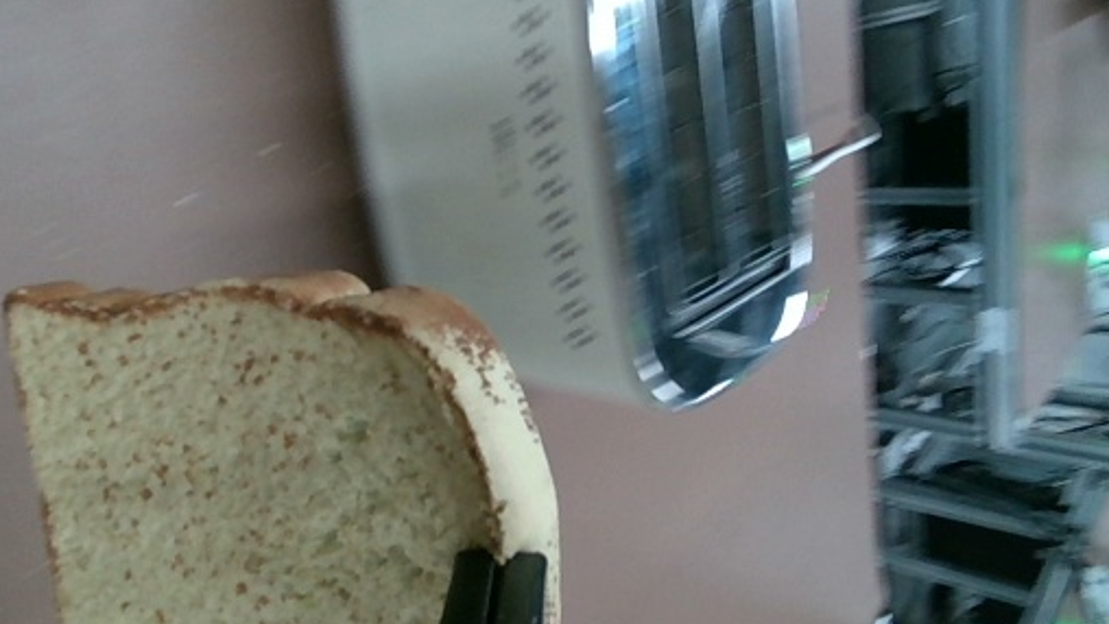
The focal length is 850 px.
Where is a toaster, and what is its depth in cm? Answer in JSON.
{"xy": [566, 18], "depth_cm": 31.6}
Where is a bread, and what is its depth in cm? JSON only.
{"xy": [271, 459], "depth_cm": 17.5}
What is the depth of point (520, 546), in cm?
15.3
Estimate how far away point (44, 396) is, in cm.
20.4
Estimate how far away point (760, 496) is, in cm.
79.7
